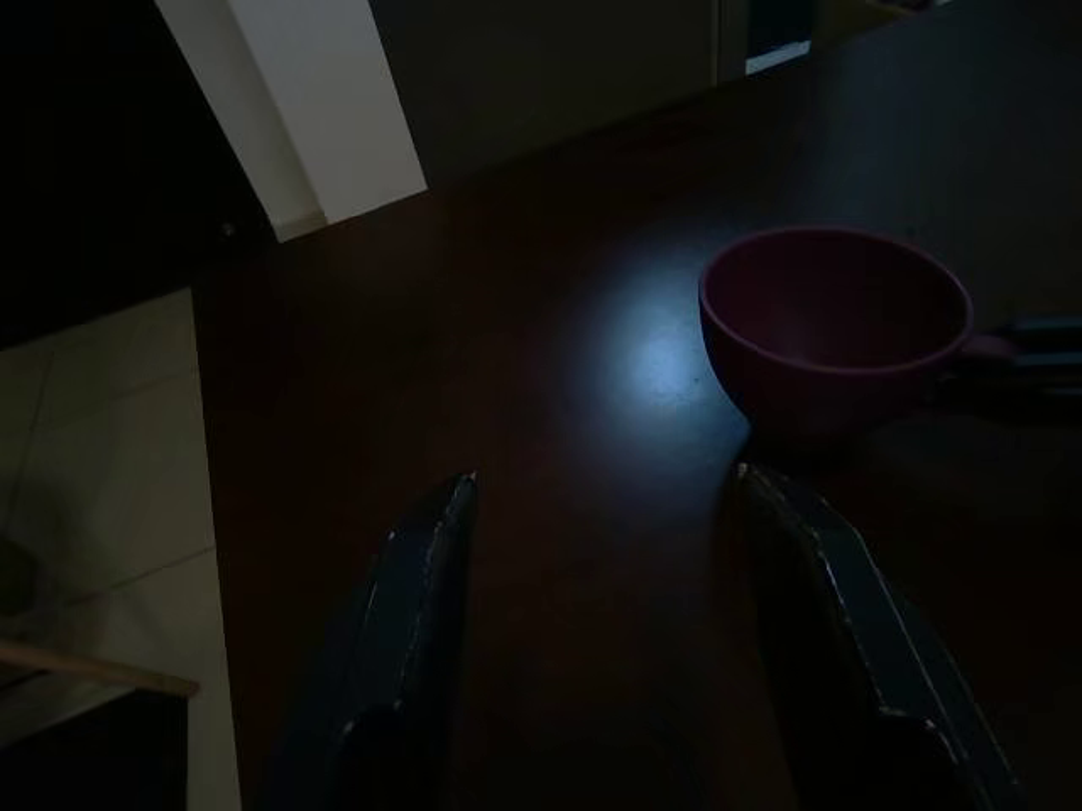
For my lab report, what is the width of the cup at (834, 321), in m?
0.092
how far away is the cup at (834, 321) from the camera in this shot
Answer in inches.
11.7
